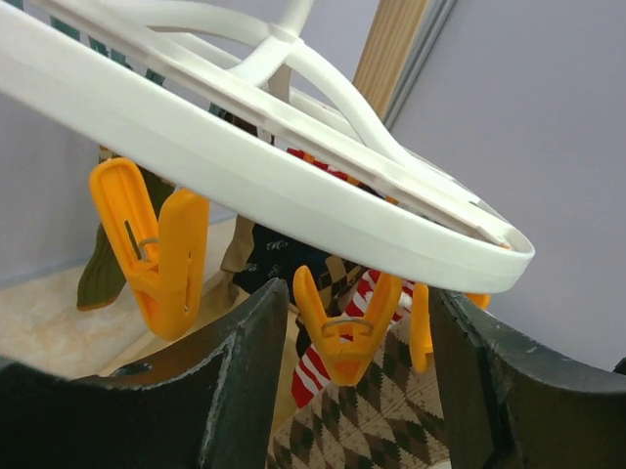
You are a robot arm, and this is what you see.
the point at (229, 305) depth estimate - 71 centimetres
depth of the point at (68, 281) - 66 centimetres
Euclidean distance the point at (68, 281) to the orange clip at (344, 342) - 64 centimetres
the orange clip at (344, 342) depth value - 14 centimetres
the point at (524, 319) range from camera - 89 centimetres
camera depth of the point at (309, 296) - 13 centimetres
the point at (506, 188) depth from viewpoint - 84 centimetres
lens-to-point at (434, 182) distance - 27 centimetres
